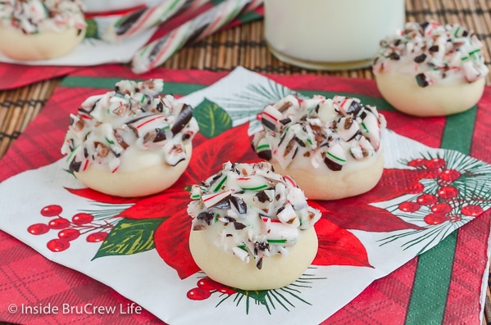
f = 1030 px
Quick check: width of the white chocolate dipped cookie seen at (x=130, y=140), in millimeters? 44 mm.
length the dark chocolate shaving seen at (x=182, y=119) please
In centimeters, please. 1.1 cm.
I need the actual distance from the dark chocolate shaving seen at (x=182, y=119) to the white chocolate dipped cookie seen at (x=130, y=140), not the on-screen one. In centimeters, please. 1.9 cm.
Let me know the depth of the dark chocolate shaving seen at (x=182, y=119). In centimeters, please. 34.1 cm.
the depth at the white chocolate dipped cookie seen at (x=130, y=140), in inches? 13.2 in.
